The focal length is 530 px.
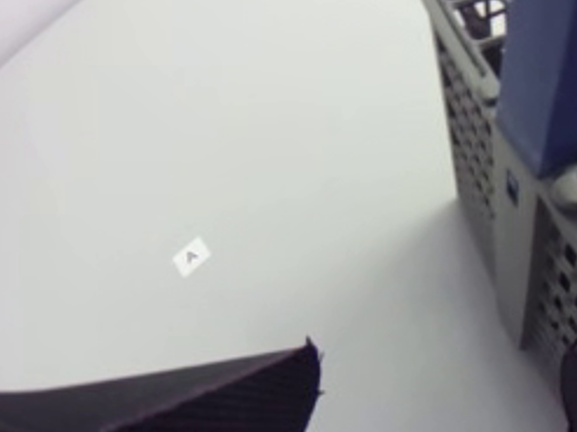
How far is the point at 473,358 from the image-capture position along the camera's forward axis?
193mm

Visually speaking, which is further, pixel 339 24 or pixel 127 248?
pixel 339 24

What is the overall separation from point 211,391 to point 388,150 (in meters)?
0.20

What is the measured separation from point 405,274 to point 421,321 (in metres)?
0.02

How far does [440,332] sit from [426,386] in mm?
23

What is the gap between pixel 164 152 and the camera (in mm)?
315

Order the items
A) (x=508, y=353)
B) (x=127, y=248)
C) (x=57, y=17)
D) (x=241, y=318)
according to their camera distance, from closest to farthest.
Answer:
(x=508, y=353) < (x=241, y=318) < (x=127, y=248) < (x=57, y=17)

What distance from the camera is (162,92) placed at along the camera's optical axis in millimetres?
348

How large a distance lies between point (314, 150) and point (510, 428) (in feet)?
0.55

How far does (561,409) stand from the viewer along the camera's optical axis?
0.555ft

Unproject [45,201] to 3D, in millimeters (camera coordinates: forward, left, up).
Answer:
(334, 167, 9)

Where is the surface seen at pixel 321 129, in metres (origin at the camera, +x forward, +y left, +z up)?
(0.283, -0.017, 0.046)

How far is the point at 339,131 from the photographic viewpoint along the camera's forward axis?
27.8 centimetres

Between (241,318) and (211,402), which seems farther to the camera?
(241,318)

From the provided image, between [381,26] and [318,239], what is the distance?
152 millimetres

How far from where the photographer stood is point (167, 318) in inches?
9.93

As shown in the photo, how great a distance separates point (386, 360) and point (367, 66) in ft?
0.57

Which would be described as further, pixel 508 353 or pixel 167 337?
pixel 167 337

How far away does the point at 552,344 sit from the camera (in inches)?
6.08

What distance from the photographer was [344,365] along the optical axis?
0.689 ft

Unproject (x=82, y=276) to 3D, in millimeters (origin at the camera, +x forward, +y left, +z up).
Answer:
(287, 120, -33)

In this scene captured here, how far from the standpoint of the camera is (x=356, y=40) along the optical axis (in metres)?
0.31

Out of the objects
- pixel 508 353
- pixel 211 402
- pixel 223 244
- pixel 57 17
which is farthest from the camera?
pixel 57 17
